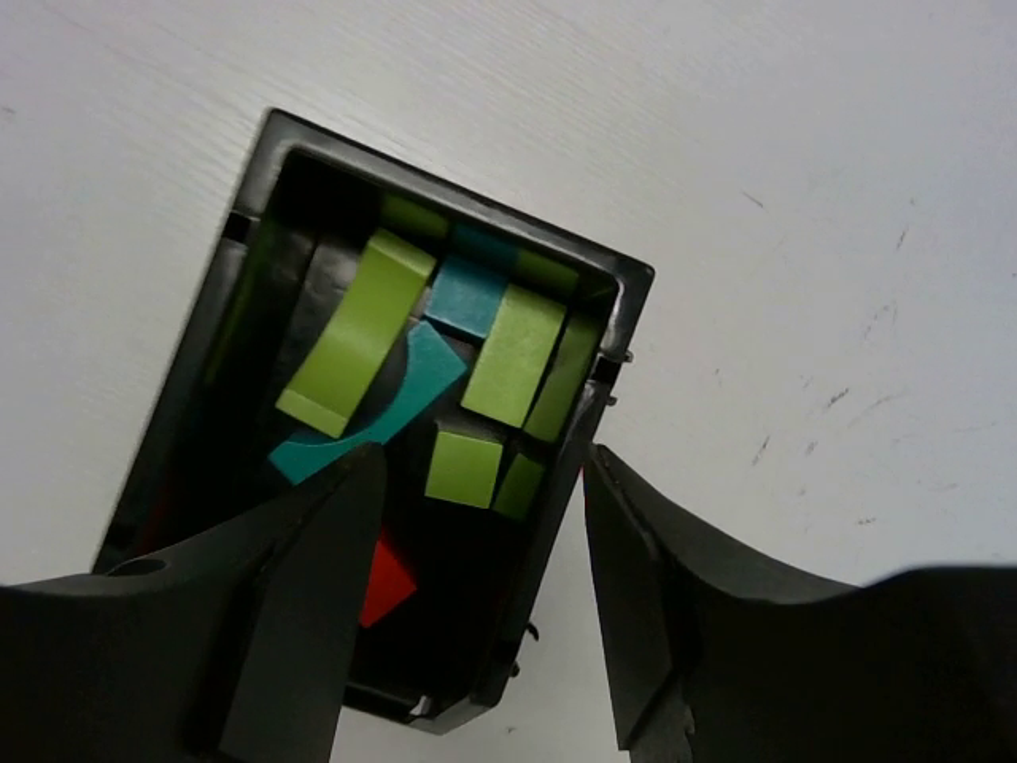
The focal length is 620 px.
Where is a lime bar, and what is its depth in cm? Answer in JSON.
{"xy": [323, 396], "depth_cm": 22.3}
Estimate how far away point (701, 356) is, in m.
0.271
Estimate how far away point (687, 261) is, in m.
0.268
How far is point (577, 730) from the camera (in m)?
0.272
